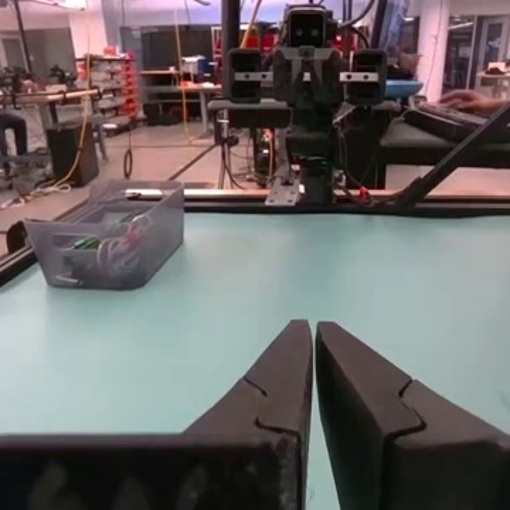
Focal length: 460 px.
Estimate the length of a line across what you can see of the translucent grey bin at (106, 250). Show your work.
Actual span ≈ 21.1 cm
Edges: (29, 235), (183, 235)
Apparent span = 183 - 29 = 154 px
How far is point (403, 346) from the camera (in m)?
0.43
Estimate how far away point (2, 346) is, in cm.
46.0
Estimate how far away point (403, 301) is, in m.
0.50
